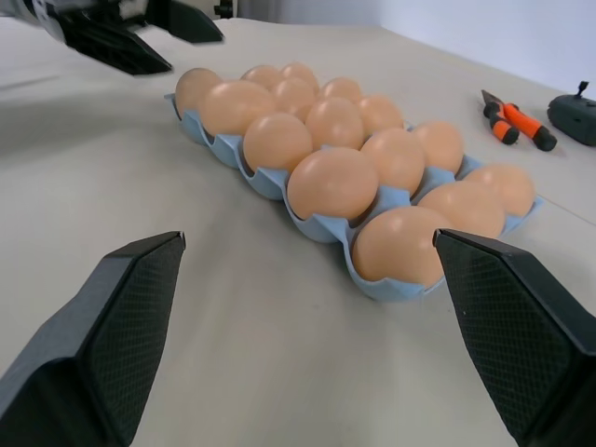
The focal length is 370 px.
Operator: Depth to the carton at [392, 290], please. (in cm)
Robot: 16.6 cm
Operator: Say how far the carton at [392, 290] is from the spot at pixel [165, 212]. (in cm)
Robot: 13.7 cm
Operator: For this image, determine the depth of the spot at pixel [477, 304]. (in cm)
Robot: 8.2 cm
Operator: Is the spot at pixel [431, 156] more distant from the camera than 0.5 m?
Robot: no
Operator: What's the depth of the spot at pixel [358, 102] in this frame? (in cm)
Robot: 27.5 cm
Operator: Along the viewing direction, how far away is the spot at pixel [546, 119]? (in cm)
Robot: 46.6 cm
